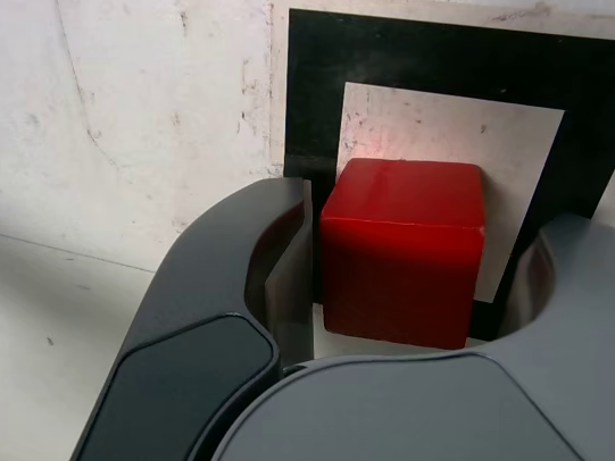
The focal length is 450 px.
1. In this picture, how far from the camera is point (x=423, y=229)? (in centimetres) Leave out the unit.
11.0
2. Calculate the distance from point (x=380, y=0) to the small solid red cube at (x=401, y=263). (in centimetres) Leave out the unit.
7.1
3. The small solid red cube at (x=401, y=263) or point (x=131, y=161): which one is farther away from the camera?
point (x=131, y=161)
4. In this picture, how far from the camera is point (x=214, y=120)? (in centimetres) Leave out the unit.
15.1
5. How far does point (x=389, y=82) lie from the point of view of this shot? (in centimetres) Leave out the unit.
13.1
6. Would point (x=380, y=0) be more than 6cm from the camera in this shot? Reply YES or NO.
YES
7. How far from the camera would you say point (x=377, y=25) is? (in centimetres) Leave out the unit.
12.4
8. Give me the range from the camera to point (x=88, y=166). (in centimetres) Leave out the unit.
17.5
